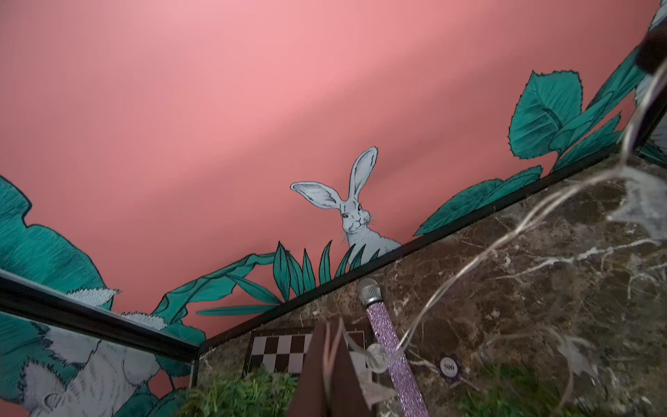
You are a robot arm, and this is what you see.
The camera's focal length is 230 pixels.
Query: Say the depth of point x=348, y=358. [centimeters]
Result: 7.4 cm.
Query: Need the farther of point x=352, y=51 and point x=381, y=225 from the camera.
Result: Point x=381, y=225.
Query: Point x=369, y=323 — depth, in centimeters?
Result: 47.5 cm.
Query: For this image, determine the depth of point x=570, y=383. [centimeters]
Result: 34.6 cm.
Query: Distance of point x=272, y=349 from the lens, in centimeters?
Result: 50.8 cm.
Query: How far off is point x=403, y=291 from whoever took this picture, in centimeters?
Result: 51.3 cm.
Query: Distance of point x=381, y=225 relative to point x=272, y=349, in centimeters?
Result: 35.1 cm.
